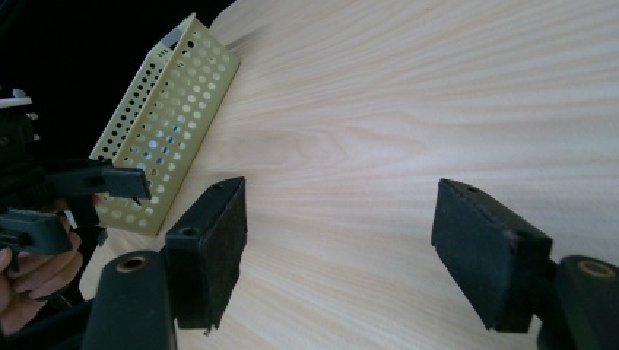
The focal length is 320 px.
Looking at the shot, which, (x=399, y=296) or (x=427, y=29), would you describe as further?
(x=427, y=29)

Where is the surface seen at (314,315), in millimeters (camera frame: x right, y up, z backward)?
(4, -80, -181)

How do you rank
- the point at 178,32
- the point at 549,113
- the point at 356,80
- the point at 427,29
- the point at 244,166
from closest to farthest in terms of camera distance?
1. the point at 549,113
2. the point at 427,29
3. the point at 356,80
4. the point at 244,166
5. the point at 178,32

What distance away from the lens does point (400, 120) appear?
0.648 ft

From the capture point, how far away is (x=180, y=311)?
0.07 m

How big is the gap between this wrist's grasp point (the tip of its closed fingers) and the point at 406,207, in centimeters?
7.2

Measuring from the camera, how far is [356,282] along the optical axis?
0.561ft

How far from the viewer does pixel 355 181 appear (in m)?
0.20

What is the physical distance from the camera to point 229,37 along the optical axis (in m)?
0.54

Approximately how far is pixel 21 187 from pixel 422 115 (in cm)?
29.2

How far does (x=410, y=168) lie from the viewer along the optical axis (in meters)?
0.18

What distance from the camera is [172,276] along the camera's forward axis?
0.07 metres

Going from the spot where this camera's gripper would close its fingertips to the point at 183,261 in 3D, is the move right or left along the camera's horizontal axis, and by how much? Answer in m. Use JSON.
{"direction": "left", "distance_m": 0.035}

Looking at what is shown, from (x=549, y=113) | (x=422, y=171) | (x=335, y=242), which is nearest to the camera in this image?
(x=549, y=113)

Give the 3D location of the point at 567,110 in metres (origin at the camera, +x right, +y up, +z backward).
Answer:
(0.111, 0.028, -0.135)

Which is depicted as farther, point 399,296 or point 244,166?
point 244,166

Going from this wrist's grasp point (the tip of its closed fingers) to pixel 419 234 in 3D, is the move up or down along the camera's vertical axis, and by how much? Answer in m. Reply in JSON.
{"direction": "down", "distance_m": 0.021}

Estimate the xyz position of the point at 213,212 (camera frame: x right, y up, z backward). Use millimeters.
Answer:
(-23, -9, -77)

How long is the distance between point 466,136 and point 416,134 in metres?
0.03

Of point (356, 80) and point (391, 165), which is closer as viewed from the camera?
point (391, 165)

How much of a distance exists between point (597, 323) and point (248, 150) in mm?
295

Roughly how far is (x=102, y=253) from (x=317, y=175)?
1.564ft

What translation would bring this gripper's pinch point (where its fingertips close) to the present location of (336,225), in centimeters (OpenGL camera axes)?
(0.9, -2.3, -8.6)

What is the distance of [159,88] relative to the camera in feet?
1.24

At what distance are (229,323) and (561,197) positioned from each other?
0.21 meters

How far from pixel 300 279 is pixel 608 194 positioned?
15.4 centimetres

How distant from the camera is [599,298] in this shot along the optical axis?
5.4 cm
